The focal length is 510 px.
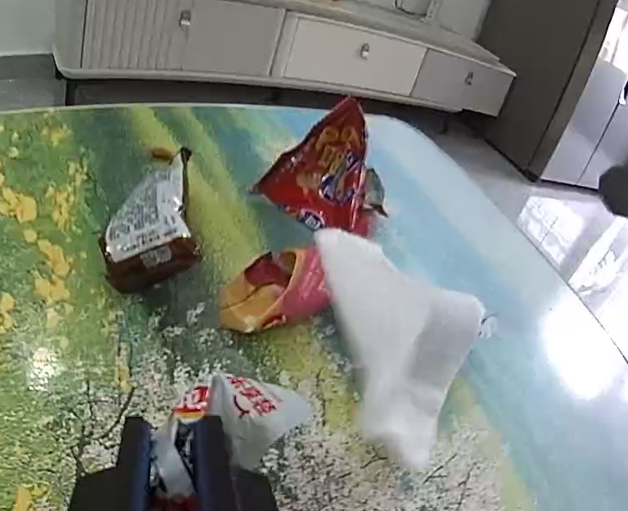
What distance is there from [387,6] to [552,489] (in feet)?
6.549

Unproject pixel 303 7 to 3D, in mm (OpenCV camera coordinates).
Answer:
(9, -747, 1404)

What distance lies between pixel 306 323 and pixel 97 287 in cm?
10.5

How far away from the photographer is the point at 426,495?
0.199 m

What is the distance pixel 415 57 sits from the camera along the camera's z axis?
1.734 m

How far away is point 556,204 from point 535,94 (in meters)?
0.470

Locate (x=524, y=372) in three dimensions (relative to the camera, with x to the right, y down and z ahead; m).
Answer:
(0.134, 0.066, 0.287)

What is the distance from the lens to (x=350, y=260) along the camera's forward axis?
0.231m

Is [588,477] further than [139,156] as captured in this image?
No

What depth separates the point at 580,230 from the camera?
6.351ft

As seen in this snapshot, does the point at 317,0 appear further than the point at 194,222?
Yes

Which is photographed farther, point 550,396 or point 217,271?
point 550,396

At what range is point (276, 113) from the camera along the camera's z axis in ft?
1.437

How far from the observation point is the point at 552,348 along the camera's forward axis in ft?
1.044

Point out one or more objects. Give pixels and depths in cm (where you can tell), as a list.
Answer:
- white TV cabinet [262,27]: 138.2 cm
- brown snack bag [151,235]: 21.7 cm
- small red-yellow wrapper [274,291]: 22.8 cm
- crumb [160,152]

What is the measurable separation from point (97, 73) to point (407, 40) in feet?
3.467

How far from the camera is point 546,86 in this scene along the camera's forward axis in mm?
1946

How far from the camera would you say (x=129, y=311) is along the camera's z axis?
0.218 m
